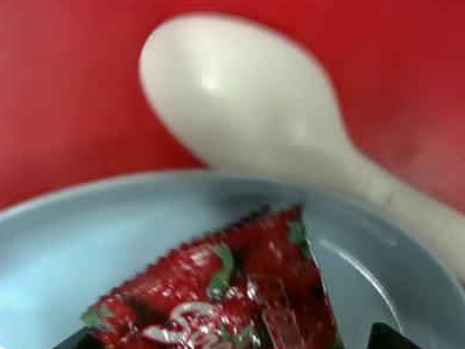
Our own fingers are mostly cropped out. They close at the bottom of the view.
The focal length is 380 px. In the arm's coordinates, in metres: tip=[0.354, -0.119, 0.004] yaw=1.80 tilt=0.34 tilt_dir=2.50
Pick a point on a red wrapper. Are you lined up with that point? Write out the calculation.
Red wrapper: pixel (214, 329)
Where the gripper would land: (236, 342)
Offset right in the image ≈ -0.007 m
Offset up in the image ≈ 0.008 m
Image right, in the arm's axes = (cos(yaw), sin(yaw)) = (cos(1.80), sin(1.80)) = (-0.227, 0.974)
Image up, in the arm's axes = (-sin(yaw), cos(yaw)) = (-0.974, -0.227)
Move = offset right · image right + offset up · image up = -0.007 · (-0.227, 0.974) + 0.008 · (-0.974, -0.227) = (-0.006, -0.009) m
Target = tip + move = (0.354, -0.119) + (-0.006, -0.009) = (0.348, -0.128) m
Length of the move = √((-0.006)² + (-0.009)²) = 0.011 m
Lined up (within 0.02 m)? 0.011 < 0.02, so yes
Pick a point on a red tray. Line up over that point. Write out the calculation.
Red tray: pixel (7, 117)
Where the gripper would land: (236, 342)
Offset right in the image ≈ -0.049 m
Offset up in the image ≈ 0.055 m
Image right, in the arm's axes = (cos(yaw), sin(yaw)) = (cos(1.80), sin(1.80)) = (-0.227, 0.974)
Image up, in the arm's axes = (-sin(yaw), cos(yaw)) = (-0.974, -0.227)
Move = offset right · image right + offset up · image up = -0.049 · (-0.227, 0.974) + 0.055 · (-0.974, -0.227) = (-0.042, -0.060) m
Target = tip + move = (0.354, -0.119) + (-0.042, -0.060) = (0.312, -0.179) m
Length of the move = √((-0.042)² + (-0.060)²) = 0.073 m
Lined up already (within 0.02 m)? 0.073 ≥ 0.02, so no
